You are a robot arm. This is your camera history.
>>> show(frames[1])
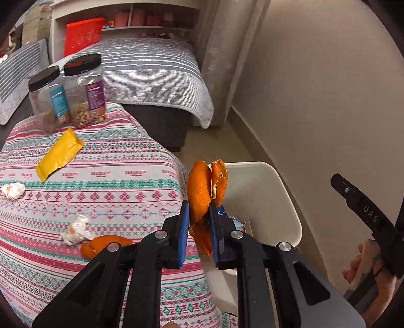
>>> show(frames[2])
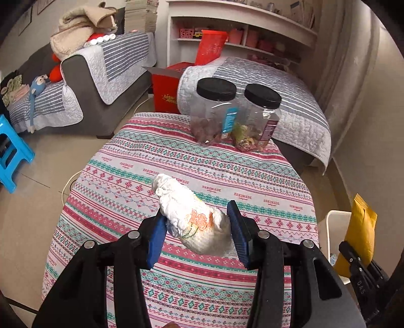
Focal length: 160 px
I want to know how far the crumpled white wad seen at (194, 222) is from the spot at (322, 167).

about 54.9 centimeters

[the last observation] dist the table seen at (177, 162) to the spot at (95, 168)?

about 22.0 centimeters

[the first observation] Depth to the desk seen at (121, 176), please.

about 25.9 centimeters

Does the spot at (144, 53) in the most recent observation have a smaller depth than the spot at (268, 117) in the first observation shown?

no

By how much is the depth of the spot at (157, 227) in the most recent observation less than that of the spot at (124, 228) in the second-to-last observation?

12.4 centimeters

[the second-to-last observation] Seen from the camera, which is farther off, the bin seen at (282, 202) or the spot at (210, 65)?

the spot at (210, 65)

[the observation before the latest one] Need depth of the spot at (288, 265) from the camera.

about 5.2 centimeters

